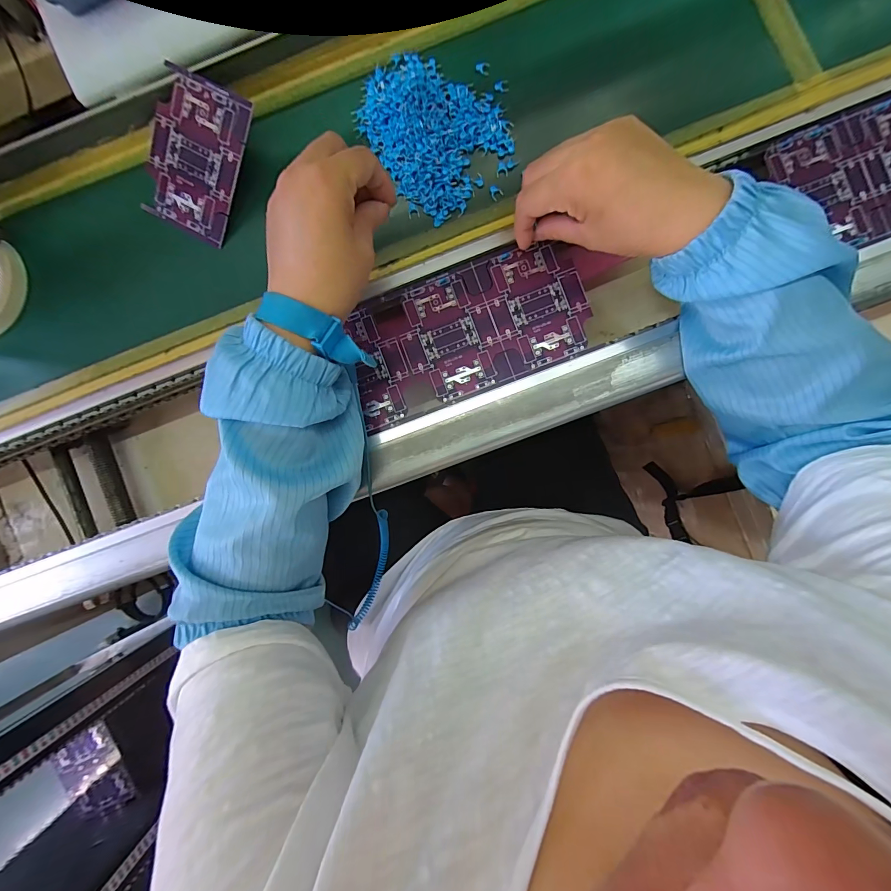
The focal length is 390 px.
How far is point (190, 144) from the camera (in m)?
0.328
